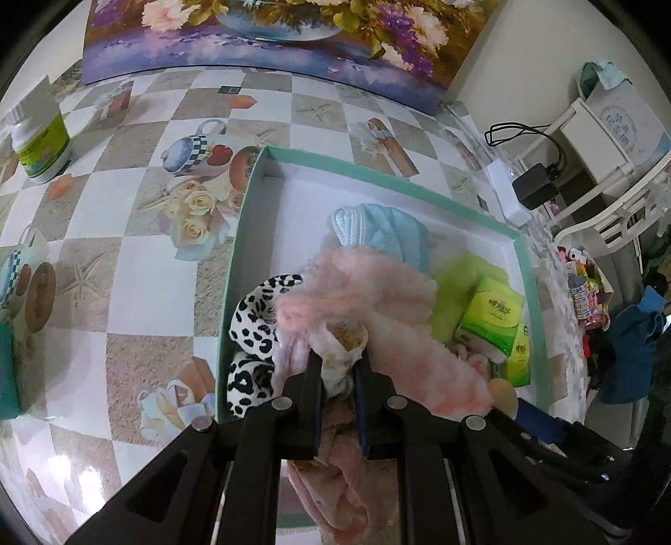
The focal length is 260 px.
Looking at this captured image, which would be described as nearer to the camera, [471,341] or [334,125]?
[471,341]

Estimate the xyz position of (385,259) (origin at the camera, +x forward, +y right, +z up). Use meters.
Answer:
(0.144, 0.029, 0.016)

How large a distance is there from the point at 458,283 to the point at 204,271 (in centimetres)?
19.4

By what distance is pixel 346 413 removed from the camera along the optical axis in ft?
0.310

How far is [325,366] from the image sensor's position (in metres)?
0.093

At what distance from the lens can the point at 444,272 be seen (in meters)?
0.205

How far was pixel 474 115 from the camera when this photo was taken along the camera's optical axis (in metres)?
0.414

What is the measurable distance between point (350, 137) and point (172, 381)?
0.263 metres

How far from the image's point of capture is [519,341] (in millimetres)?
190

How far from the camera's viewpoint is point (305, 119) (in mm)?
223

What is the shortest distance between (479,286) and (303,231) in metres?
0.149

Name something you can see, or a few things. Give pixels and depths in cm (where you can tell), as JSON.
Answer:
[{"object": "light blue cloth", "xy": [381, 234], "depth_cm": 17.1}, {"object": "teal-rimmed white box", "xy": [248, 201], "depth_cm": 14.3}, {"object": "checked tablecloth", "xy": [125, 268], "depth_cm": 12.6}, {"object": "flower painting", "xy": [273, 37]}, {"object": "green label", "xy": [40, 146]}]

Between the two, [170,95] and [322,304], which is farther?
[170,95]

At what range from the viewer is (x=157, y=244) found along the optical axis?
13.9 cm

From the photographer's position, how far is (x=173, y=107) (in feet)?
0.582

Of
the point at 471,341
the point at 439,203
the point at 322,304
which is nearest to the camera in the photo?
the point at 322,304

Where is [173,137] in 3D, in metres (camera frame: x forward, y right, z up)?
(0.168, -0.143, 0.134)

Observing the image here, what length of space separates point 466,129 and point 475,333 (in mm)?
433
